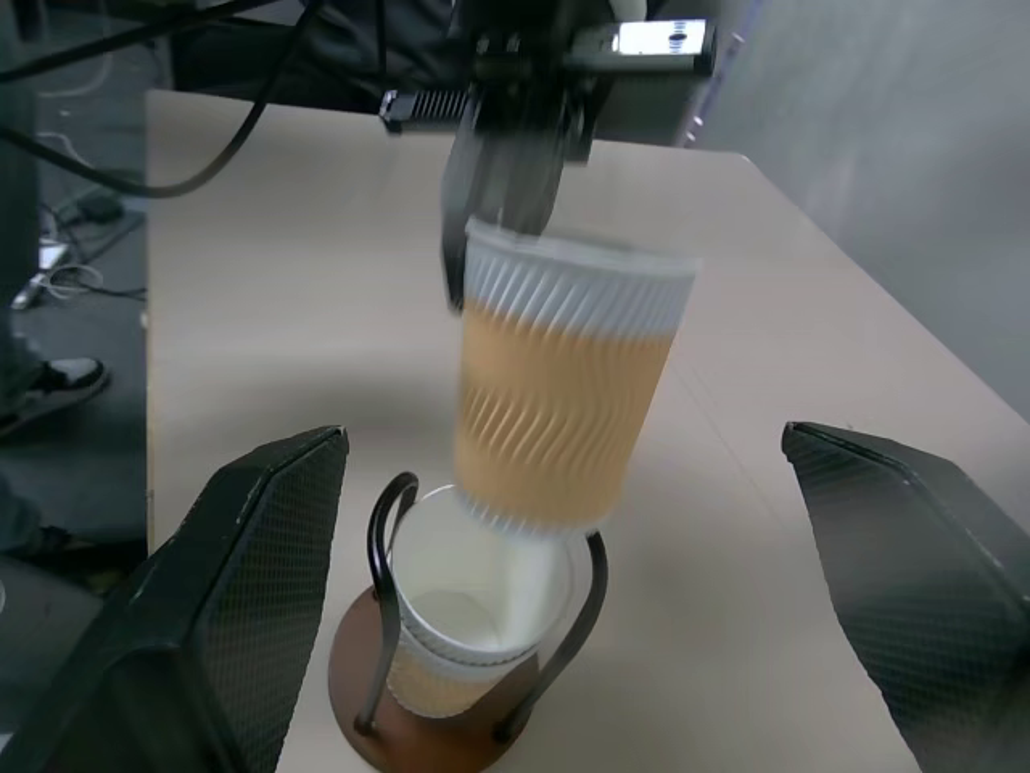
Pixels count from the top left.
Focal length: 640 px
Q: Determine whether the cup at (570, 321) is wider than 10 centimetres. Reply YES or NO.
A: NO
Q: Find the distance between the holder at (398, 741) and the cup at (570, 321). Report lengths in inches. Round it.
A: 9 inches
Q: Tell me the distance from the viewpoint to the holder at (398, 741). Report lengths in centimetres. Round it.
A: 28 centimetres
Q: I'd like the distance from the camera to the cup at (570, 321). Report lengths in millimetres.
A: 160 millimetres
